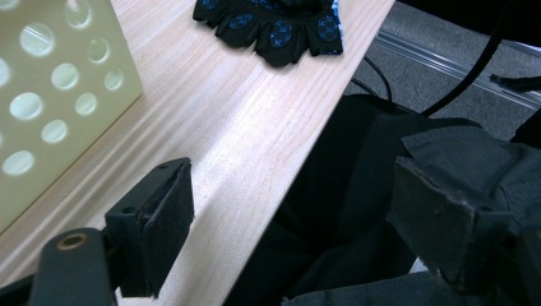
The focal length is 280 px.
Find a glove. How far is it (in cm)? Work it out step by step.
Location: (290, 28)
Edge pixels: (216, 33), (341, 33)
Size in pixels = 341 - 216 = 125 px
True size ≈ 7.3 cm
Depth = focal length * true size / size in pixels = 280 * 7.3 / 125 = 16.4 cm
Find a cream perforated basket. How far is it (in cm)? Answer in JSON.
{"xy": [70, 82], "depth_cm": 9.6}
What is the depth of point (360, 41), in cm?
17.3
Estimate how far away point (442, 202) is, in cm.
6.9
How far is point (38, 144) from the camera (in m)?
0.097
